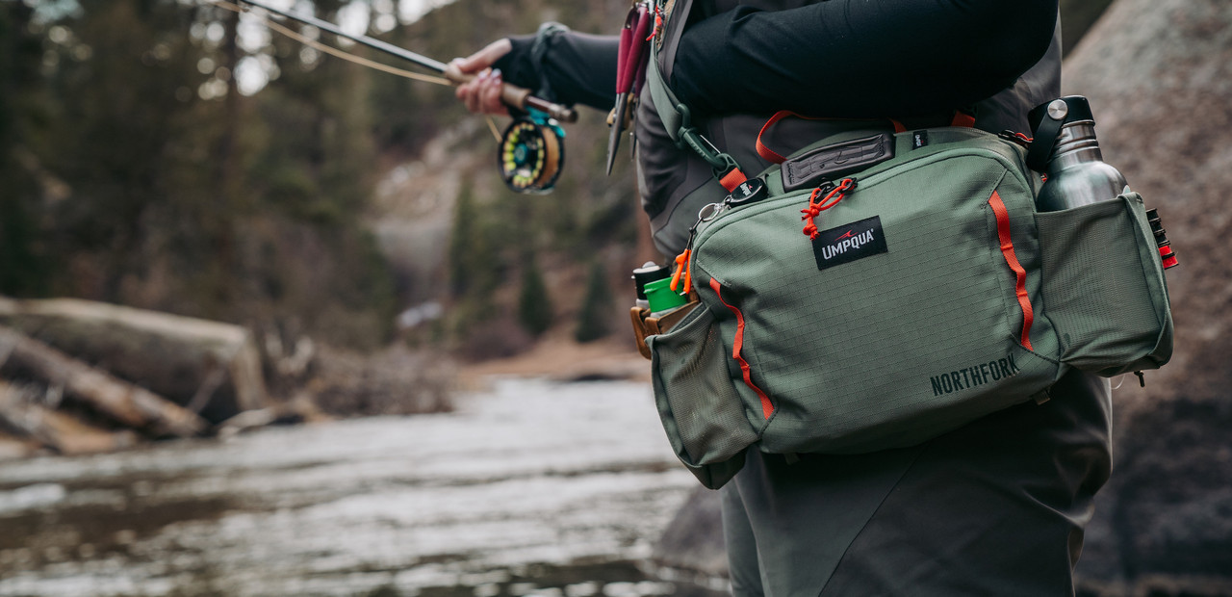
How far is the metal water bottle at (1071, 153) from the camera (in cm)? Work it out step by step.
Edge pixels: (1058, 98), (1084, 205)
True span across the view ≈ 12.5 cm
Apparent span = sqrt((1084 - 1058)^2 + (205 - 98)^2) = 110 px
Focal length ≈ 950 px
Depth = focal length * true span / apparent span = 950 * 12.5 / 110 = 108.0 cm
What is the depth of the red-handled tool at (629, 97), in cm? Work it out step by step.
Edge pixels: (643, 0), (607, 175)
True span across the view ≈ 26.0 cm
Apparent span = sqrt((643 - 607)^2 + (175 - 0)^2) = 179 px
Depth = focal length * true span / apparent span = 950 * 26.0 / 179 = 138.0 cm
